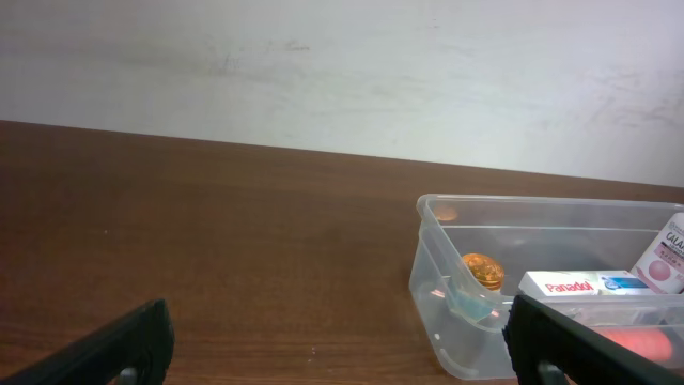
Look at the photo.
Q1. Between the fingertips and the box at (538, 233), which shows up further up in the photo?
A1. The box at (538, 233)

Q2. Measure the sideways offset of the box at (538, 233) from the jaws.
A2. Right by 20.8 cm

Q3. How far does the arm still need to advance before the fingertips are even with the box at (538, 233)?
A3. 24.2 cm

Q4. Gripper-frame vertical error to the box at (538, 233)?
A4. Down by 12.8 cm

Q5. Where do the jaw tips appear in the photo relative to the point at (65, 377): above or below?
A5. Above

